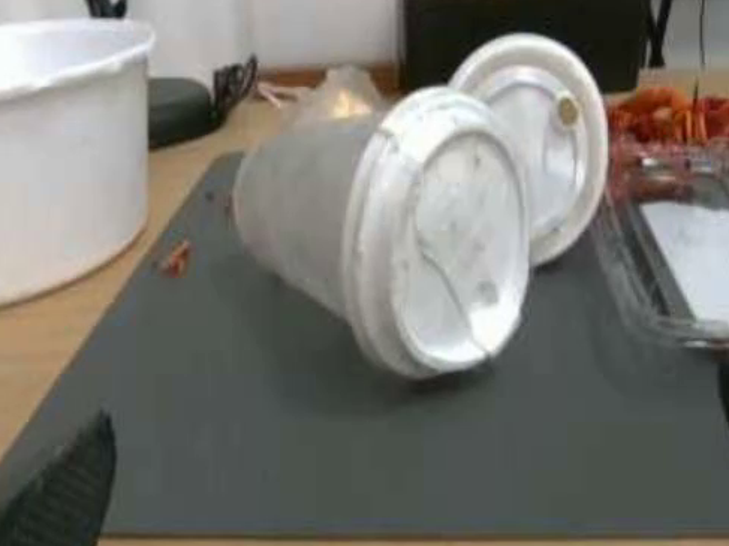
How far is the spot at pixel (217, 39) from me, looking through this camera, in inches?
31.8 inches.

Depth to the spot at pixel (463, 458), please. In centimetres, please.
The spot at pixel (463, 458) sits about 26.3 centimetres away.

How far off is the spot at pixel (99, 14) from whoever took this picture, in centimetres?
Approximately 66.5 centimetres.

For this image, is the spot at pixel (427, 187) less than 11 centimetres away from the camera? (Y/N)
N.

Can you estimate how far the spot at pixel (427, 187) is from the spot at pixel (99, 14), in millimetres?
I'd say 498 millimetres.

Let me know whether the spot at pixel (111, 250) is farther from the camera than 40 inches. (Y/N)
N.

